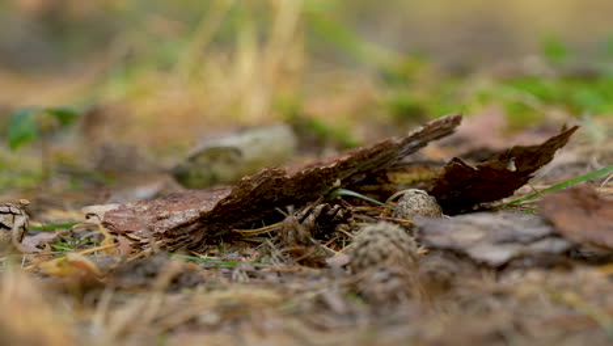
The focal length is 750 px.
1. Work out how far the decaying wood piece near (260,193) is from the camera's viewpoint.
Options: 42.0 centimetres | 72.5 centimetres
42.0 centimetres
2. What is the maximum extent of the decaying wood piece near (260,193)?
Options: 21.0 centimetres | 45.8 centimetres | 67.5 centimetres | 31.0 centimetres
21.0 centimetres
